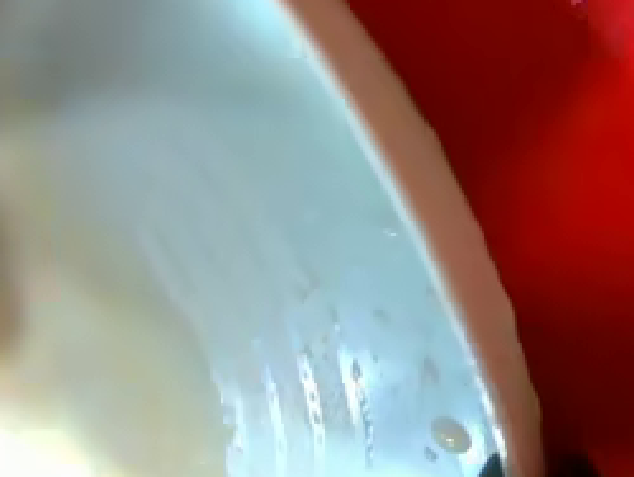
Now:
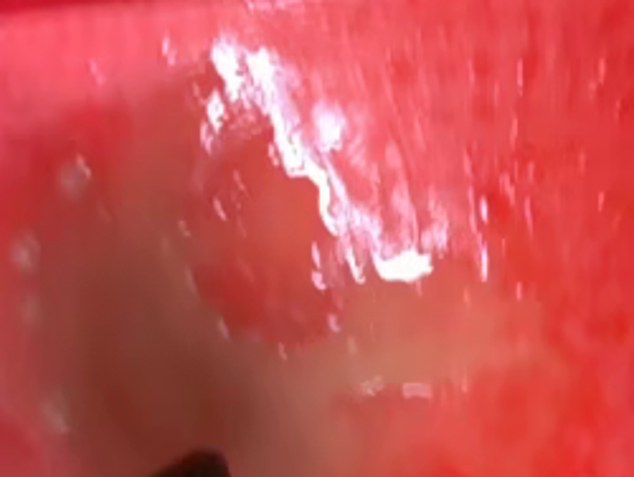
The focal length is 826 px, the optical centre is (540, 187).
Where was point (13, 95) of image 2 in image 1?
out of view
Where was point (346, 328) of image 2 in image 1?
out of view
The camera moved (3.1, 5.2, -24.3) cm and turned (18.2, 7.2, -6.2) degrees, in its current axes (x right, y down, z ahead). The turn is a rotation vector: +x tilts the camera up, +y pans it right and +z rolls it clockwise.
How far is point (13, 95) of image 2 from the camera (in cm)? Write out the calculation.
Match in image 1: out of view, so can't triangulate
Depth by eye ≈ 39.8 cm
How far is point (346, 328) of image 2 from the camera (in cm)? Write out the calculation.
Match in image 1: out of view, so can't triangulate
Depth by eye ≈ 33.3 cm
